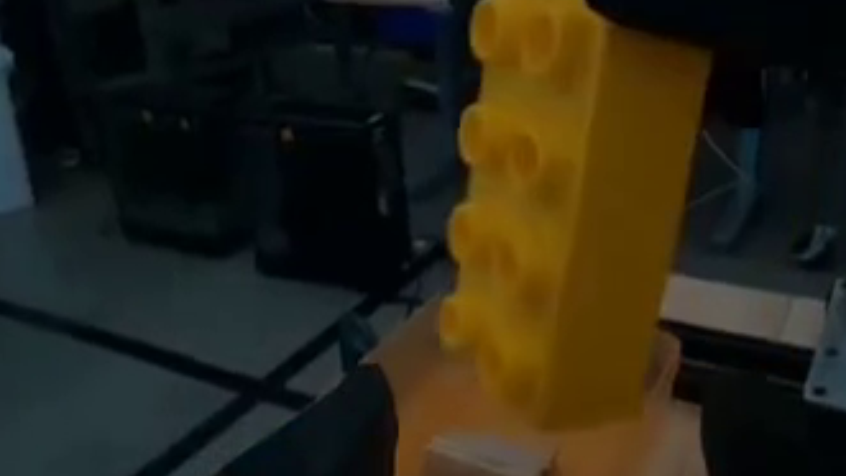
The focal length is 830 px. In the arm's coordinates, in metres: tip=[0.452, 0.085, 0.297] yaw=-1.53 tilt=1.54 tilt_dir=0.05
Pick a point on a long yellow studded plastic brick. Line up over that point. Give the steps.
Long yellow studded plastic brick: pixel (563, 188)
Going straight down, the gripper lands: below the image
Gap right in the image ≈ 0.002 m
Gap up in the image ≈ 0.014 m
Image right, in the arm's axes = (cos(yaw), sin(yaw)) = (cos(-1.53), sin(-1.53)) = (0.041, -0.999)
Image up, in the arm's axes = (-sin(yaw), cos(yaw)) = (0.999, 0.041)
Move = gap right * image right + gap up * image up = 0.002 * (0.041, -0.999) + 0.014 * (0.999, 0.041) = (0.014, -0.001) m
Goal = tip + move = (0.452, 0.085) + (0.014, -0.001) = (0.466, 0.084) m
Length of the move = sqrt(0.014^2 + (-0.001)^2) = 0.014 m
Lined up to begin with (within 0.02 m)? 0.014 < 0.02, so yes
